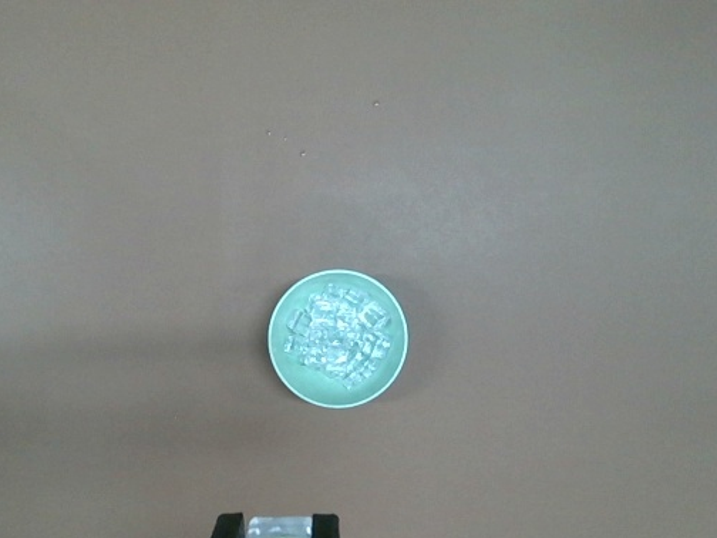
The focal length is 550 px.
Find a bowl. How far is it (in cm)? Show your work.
Pixel: (320, 390)
Opposite edges: (268, 338), (407, 338)
Apparent size = 407 − 268 = 139 px
Real size ≈ 13.7 cm
Distance from the camera = focal length × real size / apparent size = 550 × 13.7 / 139 = 54.2 cm
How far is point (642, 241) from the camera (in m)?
0.560
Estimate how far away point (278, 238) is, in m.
0.572
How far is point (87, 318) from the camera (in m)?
0.589
